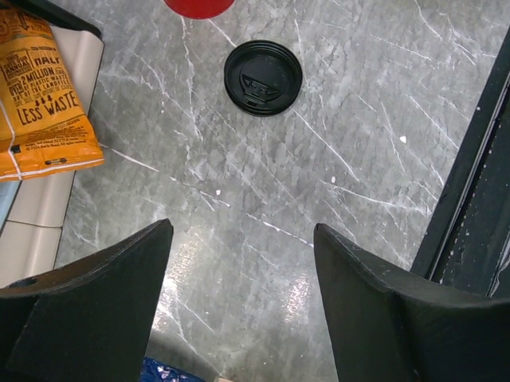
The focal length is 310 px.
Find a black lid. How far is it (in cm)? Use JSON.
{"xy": [263, 71], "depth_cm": 37.6}
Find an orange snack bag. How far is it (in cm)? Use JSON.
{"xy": [46, 131], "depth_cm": 32.0}
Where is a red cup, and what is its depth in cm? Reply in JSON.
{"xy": [197, 12], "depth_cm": 38.7}
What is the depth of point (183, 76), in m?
0.389
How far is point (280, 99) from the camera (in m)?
0.374
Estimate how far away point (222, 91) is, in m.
0.390
